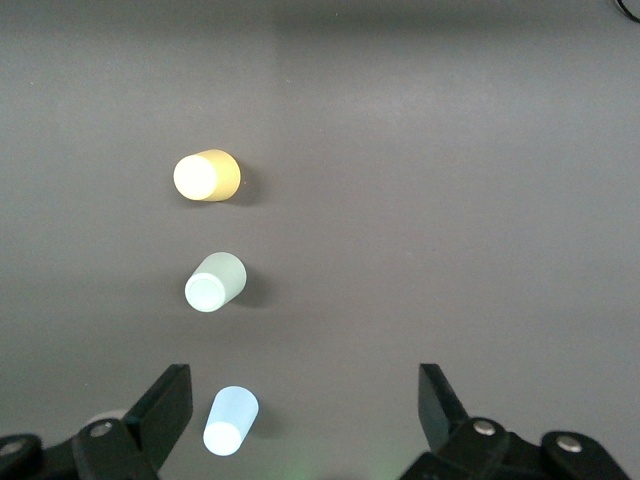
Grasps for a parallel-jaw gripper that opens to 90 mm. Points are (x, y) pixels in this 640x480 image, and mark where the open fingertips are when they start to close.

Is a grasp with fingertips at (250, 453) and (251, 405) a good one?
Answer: No

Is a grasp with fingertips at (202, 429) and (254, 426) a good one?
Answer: Yes

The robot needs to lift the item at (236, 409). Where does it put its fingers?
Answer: [[203, 416], [252, 434]]

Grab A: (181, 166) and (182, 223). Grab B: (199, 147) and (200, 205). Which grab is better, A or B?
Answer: B

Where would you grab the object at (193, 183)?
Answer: [[201, 145], [212, 207]]

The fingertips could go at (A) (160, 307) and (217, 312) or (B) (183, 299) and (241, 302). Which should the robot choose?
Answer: B

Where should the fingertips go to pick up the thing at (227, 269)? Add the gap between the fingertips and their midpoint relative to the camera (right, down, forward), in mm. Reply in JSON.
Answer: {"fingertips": [[192, 265], [235, 304]], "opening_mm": 81, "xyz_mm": [-152, 61, 544]}

